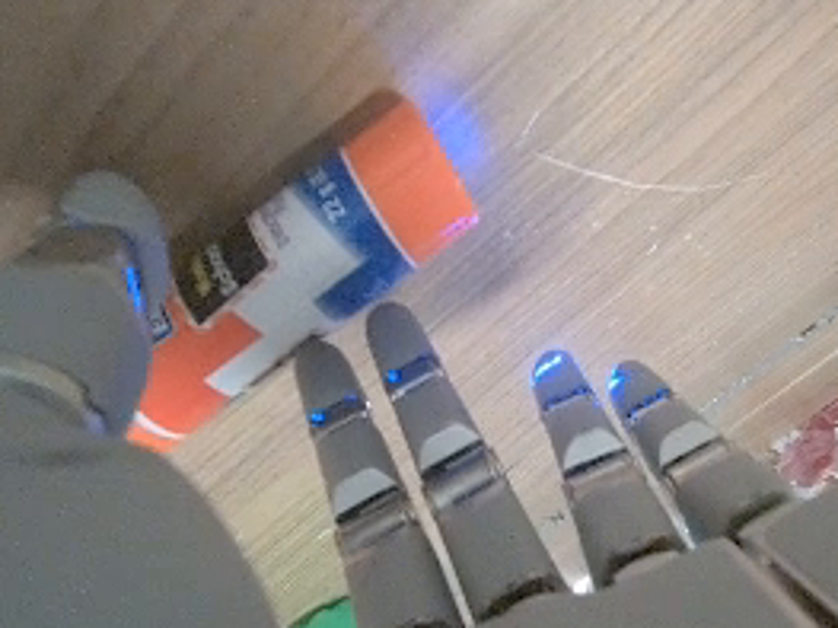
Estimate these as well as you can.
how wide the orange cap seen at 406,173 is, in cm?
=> 1.6
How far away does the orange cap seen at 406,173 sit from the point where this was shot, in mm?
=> 137
